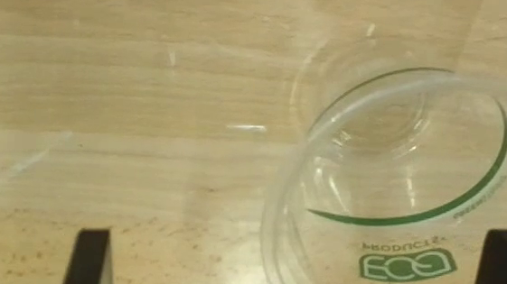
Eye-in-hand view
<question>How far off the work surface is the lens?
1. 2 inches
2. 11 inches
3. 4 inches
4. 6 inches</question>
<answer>2</answer>
